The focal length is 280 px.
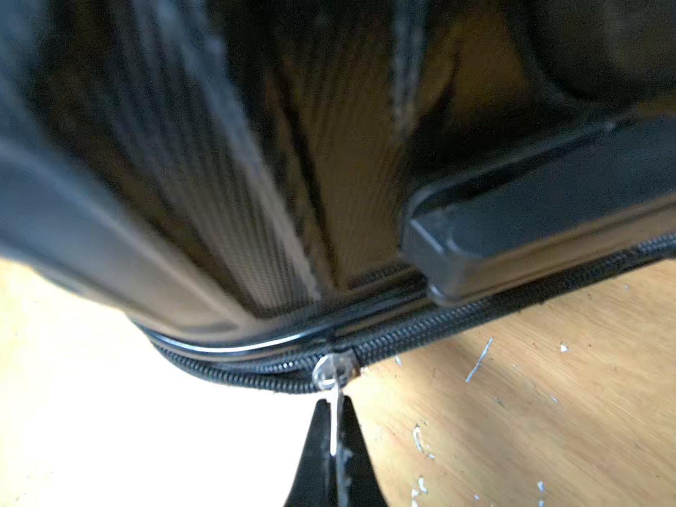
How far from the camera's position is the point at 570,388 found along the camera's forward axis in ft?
0.57

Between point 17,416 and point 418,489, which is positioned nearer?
point 418,489

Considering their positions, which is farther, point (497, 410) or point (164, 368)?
point (164, 368)

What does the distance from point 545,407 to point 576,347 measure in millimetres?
41

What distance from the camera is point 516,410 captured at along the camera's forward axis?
171 millimetres

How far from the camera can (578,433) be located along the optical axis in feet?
0.54

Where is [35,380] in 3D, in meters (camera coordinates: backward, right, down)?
(-0.197, -0.226, 0.088)

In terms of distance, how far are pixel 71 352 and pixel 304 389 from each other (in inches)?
8.87

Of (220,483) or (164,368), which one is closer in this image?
(220,483)

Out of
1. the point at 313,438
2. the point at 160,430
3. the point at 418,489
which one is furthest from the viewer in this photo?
the point at 160,430

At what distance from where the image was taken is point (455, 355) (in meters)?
0.18

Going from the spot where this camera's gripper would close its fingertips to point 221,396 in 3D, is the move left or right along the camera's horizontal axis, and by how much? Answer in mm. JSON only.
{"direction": "left", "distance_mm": 71}

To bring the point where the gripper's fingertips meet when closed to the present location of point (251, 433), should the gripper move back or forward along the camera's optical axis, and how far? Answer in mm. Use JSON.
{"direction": "forward", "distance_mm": 77}

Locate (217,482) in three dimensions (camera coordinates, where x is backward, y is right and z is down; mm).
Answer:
(-163, -71, 126)

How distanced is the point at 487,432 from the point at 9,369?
33.9 centimetres

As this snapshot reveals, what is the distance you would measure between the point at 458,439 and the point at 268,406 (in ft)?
0.37

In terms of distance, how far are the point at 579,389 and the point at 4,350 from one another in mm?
406

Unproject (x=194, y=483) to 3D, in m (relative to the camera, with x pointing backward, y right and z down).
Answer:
(-0.163, -0.085, 0.127)

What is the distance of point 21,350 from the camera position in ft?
0.68

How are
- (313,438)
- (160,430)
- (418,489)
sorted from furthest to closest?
(160,430) → (418,489) → (313,438)

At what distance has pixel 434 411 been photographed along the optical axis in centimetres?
17.2

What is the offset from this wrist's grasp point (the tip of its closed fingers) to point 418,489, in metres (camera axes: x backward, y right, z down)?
(-0.062, 0.049, 0.068)

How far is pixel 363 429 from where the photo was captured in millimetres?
170

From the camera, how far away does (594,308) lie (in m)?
0.19

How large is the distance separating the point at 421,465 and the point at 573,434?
84 mm

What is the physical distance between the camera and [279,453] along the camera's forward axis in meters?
0.17

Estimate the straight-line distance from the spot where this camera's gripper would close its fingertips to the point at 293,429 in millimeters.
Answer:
94
